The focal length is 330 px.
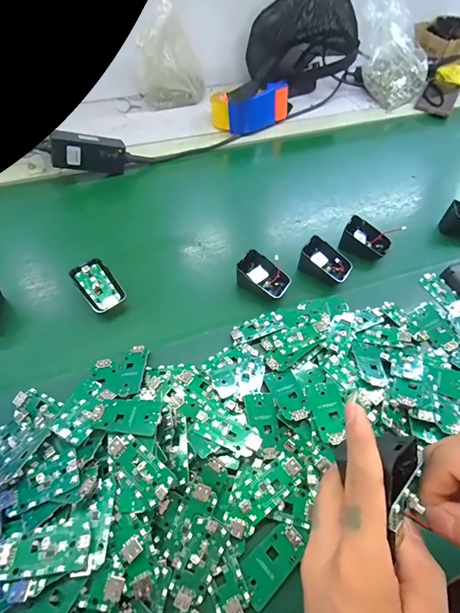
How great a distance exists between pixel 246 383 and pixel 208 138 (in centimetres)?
54.0

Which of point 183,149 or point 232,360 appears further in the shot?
point 183,149

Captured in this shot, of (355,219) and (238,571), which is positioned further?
(355,219)

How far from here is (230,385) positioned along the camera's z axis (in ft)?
1.144

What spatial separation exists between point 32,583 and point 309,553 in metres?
0.193

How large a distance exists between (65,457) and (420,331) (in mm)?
402

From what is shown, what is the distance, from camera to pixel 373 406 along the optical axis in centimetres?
33.0

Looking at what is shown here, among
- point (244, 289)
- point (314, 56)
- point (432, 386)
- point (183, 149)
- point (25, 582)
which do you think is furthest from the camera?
point (314, 56)

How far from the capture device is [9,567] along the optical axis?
229mm

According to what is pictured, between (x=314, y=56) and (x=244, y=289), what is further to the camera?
(x=314, y=56)

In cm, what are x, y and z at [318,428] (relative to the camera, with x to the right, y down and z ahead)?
(8.5, 11.8, 31.9)

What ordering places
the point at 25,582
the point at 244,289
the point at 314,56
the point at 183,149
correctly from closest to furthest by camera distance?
1. the point at 25,582
2. the point at 244,289
3. the point at 183,149
4. the point at 314,56

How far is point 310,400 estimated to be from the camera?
1.105 feet

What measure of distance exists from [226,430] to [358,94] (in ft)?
2.868

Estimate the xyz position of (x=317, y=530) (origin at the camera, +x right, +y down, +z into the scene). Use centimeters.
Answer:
(4.9, 12.5, 18.2)

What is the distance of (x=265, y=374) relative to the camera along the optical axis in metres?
0.365

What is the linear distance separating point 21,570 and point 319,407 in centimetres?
26.8

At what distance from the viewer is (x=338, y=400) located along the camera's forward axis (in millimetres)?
330

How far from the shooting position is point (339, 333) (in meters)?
0.391

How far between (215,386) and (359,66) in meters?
0.936

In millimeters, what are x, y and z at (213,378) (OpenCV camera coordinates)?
(-17, 77, 351)

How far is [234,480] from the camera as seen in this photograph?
309mm

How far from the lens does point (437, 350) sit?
0.393 meters
